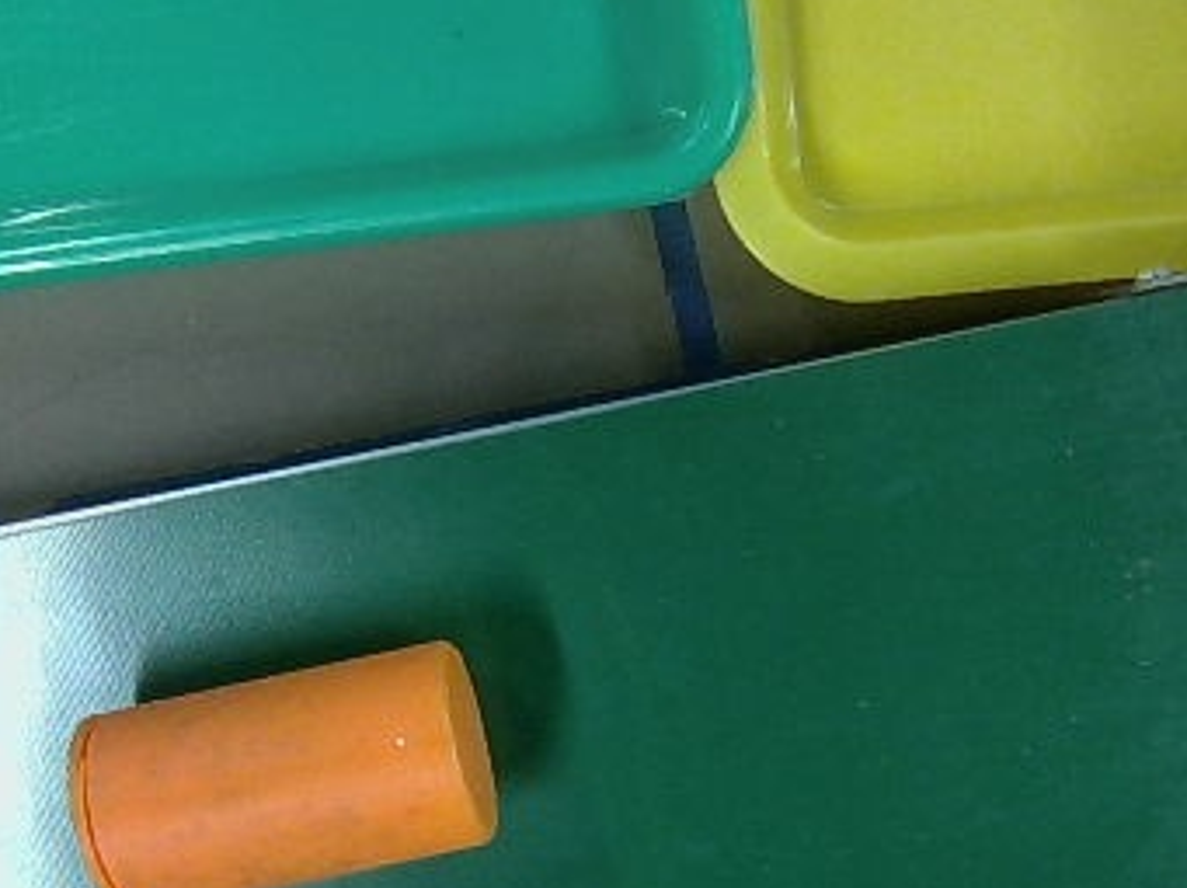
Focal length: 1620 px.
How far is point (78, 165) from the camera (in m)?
0.404
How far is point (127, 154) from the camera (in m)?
0.404
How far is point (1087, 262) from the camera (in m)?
0.399
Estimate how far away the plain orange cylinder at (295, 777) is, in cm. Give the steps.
True size ~ 8.5 cm
Edge pixels: (79, 824), (481, 738)
Size in pixels = sqrt((481 - 79)**2 + (824 - 738)**2) = 411 px
Distance from the camera = focal length * true size / size in pixels = 1620 * 8.5 / 411 = 33.5 cm
